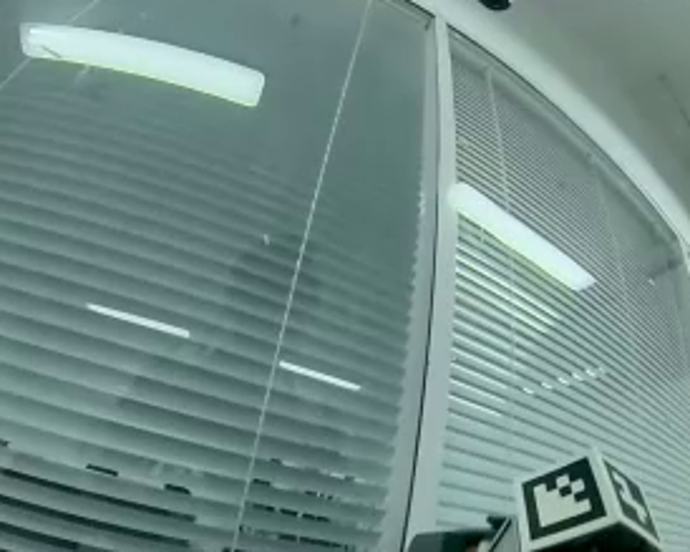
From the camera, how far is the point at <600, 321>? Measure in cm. 68.0 centimetres
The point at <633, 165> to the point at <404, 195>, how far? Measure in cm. 118.1 centimetres
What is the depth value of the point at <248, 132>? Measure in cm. 49.5 centimetres
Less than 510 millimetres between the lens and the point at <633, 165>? no
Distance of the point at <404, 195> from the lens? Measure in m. 0.565 metres
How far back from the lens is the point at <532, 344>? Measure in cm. 54.7 centimetres
